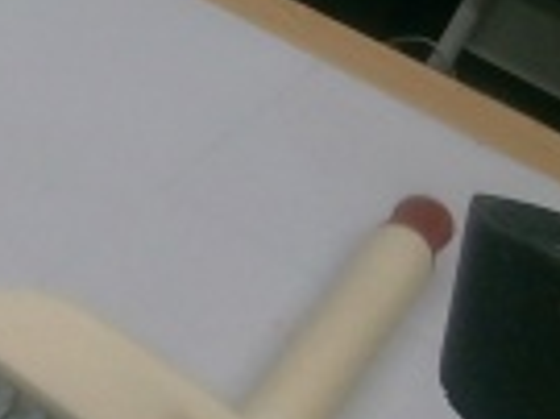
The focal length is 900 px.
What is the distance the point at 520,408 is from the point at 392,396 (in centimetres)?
18.9

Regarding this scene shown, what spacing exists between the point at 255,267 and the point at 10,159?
0.300 feet

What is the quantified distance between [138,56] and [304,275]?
0.442 feet

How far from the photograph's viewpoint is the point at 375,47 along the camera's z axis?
0.53m

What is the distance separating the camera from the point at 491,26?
66.55 inches

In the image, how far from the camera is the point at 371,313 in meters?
0.28

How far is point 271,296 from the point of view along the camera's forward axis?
0.30 m

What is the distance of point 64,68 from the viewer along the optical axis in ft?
1.18

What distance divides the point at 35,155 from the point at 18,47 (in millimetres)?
73

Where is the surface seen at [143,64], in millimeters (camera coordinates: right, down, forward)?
(-59, -62, 385)

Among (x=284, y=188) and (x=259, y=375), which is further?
(x=284, y=188)

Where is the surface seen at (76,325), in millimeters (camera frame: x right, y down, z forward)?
(-50, 29, 221)

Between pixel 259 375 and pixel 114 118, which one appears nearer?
pixel 259 375

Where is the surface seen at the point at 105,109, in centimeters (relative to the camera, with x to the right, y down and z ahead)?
(-6.7, -3.9, 34.6)

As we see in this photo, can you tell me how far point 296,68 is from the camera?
43.1cm

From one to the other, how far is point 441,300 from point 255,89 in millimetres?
128

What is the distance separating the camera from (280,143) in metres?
0.37

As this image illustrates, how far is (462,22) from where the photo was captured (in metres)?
1.66

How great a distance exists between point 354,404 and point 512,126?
10.60 inches

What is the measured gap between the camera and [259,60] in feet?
1.39
